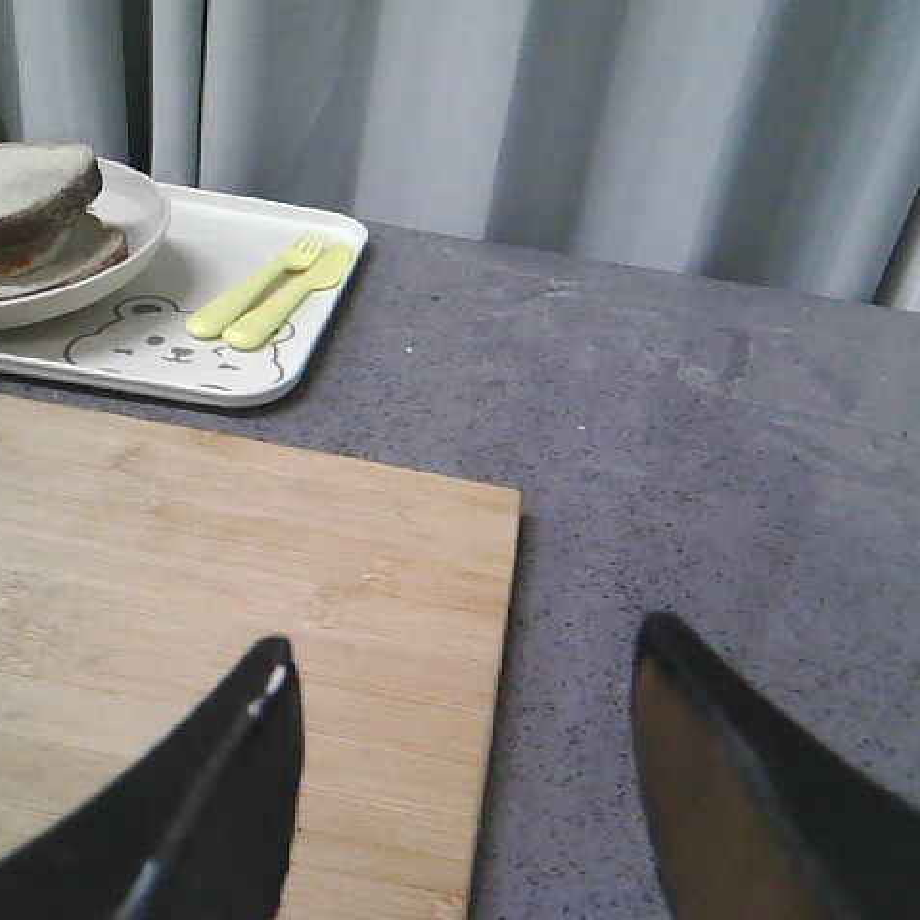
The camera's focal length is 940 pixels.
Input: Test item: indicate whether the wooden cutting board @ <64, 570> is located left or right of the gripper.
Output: left
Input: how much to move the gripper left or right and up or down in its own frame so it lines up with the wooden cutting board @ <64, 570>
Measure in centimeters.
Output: 15.0 to the left, 9.9 down
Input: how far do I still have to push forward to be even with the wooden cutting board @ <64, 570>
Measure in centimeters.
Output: 21.4
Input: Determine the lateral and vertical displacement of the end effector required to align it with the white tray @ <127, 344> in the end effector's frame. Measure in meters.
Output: 0.185 to the left, 0.063 down
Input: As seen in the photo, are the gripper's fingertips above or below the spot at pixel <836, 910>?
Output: above
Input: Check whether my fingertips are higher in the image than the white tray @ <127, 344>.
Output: no
